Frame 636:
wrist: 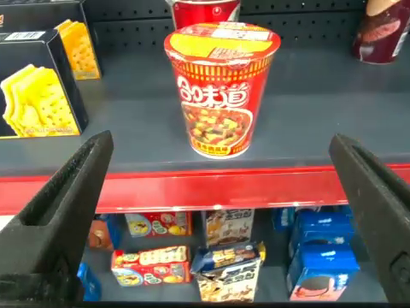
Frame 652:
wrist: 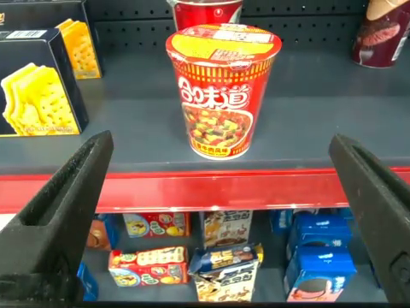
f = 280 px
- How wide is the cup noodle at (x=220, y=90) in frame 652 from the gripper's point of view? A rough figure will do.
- 7 centimetres
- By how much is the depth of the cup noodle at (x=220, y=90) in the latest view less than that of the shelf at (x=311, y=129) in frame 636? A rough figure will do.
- 8 centimetres
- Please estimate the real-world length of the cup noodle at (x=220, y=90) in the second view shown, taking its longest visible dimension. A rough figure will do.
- 11 centimetres
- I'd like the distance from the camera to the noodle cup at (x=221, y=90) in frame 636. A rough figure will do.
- 20 centimetres
